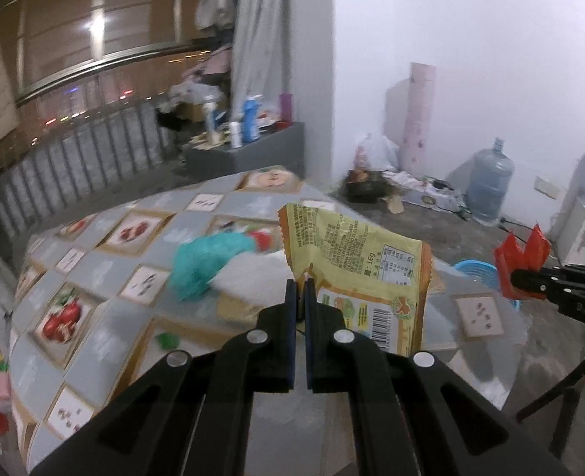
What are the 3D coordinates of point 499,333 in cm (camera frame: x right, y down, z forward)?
(23.2, 11.3, 20.3)

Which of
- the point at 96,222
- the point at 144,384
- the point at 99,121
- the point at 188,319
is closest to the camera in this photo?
the point at 144,384

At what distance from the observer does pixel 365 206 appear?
4.383 feet

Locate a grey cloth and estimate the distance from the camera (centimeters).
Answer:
(104, 334), 22.9 centimeters

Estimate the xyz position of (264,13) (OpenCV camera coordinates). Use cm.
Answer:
(-16.4, -119.6, 97.7)

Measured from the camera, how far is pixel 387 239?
0.158 metres

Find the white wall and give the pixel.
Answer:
(487, 42)

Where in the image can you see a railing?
[70, 159]

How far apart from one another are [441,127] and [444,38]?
1.973 feet

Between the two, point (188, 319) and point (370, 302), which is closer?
point (370, 302)

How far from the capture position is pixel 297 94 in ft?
4.337

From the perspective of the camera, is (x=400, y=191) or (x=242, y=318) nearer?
(x=242, y=318)

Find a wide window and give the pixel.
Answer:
[91, 42]

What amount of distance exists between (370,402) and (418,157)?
5.333 ft

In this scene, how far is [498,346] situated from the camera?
193mm

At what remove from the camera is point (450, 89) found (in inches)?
44.85

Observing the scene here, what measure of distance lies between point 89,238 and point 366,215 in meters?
1.187

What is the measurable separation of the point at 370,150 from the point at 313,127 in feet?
1.266

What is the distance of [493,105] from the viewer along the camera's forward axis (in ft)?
3.240

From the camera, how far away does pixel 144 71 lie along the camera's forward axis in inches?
60.80

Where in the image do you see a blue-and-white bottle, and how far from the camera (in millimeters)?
[251, 119], 961 millimeters

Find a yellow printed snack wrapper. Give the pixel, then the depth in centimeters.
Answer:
(362, 259), 15.0 centimeters

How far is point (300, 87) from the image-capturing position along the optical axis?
1286mm
